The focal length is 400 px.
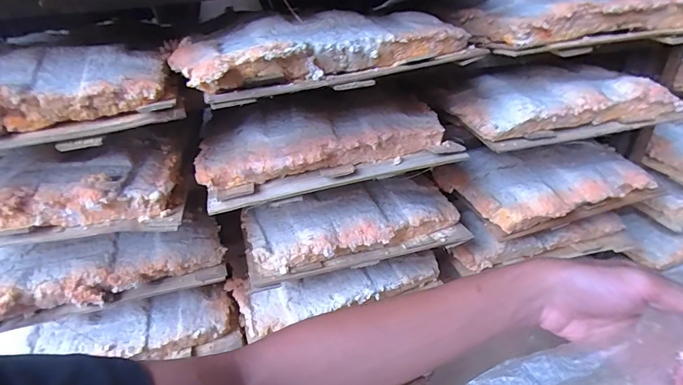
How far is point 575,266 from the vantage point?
26.9 centimetres

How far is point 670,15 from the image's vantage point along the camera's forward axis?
1.146ft

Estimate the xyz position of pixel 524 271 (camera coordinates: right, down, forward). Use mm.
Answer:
(132, 57, 286)

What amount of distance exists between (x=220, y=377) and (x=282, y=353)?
0.04 m

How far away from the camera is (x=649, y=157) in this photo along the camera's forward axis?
0.52 metres

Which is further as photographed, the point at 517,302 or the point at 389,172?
the point at 389,172

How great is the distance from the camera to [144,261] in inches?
13.95

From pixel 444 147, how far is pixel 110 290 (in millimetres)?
316

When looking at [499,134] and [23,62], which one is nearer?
[23,62]

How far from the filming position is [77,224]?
0.29m

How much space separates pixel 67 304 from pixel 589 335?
1.361ft

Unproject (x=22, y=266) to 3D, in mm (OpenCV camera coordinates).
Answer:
(-274, 63, 340)

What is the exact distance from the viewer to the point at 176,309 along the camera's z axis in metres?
0.40

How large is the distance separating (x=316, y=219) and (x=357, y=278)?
8.6 cm

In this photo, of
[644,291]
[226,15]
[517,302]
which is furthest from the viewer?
[226,15]

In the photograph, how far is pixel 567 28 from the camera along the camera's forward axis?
0.33m

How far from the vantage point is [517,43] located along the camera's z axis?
12.83 inches

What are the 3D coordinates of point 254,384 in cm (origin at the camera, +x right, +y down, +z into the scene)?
(-5.8, 12.8, 26.5)

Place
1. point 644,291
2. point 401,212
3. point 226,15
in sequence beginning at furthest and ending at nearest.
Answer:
point 401,212, point 226,15, point 644,291

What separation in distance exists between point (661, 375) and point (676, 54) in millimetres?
370

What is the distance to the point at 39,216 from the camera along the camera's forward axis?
0.914 feet

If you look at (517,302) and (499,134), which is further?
(499,134)

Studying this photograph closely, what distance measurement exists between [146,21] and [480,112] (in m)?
0.31
